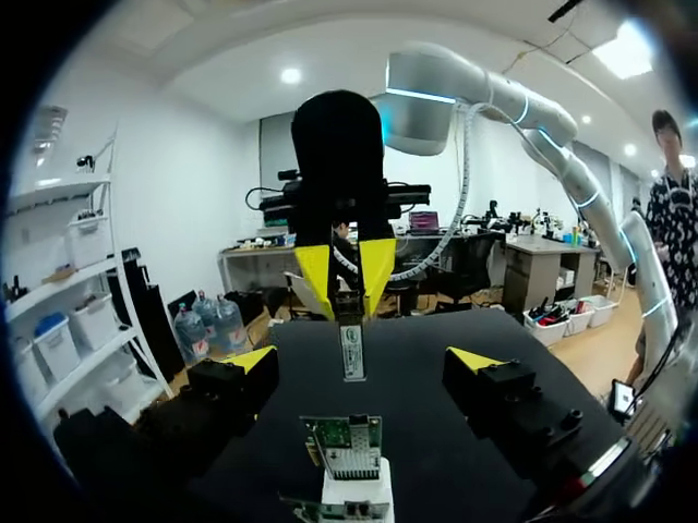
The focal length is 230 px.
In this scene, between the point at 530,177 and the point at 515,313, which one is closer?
the point at 515,313

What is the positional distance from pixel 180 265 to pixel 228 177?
132.0 centimetres

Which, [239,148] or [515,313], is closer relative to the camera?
[515,313]

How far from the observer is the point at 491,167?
2.517m

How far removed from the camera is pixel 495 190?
101.38 inches

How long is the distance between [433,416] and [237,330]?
1833mm

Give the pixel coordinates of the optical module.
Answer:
(352, 350)

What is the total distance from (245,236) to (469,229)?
2.886 metres

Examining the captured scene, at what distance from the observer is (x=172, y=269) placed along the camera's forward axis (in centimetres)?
163.9

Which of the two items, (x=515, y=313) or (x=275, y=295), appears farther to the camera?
(x=515, y=313)

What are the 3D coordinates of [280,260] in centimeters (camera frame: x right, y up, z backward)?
(-111.8, 7.8, -311.8)

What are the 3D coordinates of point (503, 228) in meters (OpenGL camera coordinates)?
(1.316, 0.351, -1.793)

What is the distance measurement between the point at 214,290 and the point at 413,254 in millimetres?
2457

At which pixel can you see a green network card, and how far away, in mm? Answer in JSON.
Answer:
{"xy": [343, 445], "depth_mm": 152}

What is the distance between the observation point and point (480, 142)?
2.465 meters

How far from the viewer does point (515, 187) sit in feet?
8.167

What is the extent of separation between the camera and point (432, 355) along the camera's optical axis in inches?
17.28

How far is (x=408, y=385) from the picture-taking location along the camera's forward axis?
14.31 inches

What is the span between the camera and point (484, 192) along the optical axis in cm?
262.1
